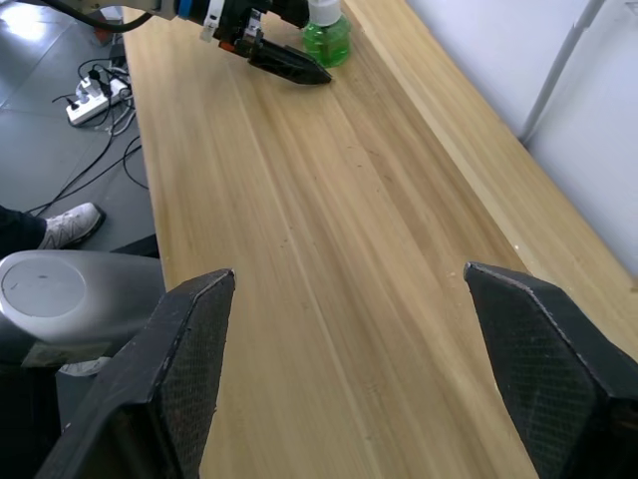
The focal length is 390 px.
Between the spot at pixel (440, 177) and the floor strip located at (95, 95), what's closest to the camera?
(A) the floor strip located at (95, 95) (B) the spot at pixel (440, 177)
B
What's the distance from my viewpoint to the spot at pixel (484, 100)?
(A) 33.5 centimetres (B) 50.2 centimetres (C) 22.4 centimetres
A
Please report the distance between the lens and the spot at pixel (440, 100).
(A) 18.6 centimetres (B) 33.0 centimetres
B
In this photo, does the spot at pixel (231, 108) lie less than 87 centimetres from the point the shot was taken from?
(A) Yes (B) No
A
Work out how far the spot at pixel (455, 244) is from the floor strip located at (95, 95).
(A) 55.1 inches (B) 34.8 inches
A
